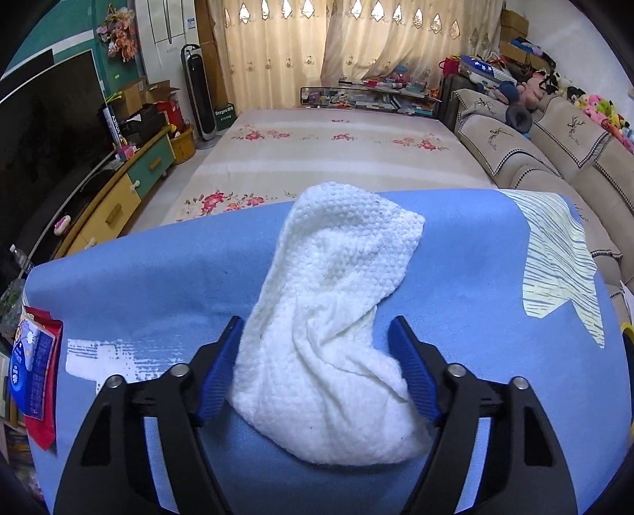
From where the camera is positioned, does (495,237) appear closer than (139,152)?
Yes

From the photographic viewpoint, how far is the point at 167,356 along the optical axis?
10.3 cm

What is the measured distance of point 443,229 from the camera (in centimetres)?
13.4

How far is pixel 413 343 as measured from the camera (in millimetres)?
89

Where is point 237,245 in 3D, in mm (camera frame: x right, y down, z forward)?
(-40, -8, 123)

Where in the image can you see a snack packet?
(34, 365)

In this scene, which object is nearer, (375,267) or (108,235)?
(375,267)

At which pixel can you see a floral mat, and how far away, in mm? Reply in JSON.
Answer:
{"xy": [337, 154], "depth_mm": 1255}

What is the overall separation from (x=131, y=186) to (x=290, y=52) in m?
1.86

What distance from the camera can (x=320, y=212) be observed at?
0.366 feet

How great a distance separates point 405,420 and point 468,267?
3.93 inches

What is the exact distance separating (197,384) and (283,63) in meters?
2.60

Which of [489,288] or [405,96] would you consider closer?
[489,288]

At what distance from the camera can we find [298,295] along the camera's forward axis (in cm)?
10.1

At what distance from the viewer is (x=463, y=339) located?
0.354 feet

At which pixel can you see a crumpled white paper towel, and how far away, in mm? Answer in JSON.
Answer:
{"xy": [328, 317], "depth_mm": 99}

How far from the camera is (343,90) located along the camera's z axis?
1.81 metres

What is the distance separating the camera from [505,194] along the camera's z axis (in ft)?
0.49

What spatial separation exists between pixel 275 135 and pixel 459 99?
148.1cm

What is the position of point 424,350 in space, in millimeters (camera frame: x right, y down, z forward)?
(43, 35, 85)
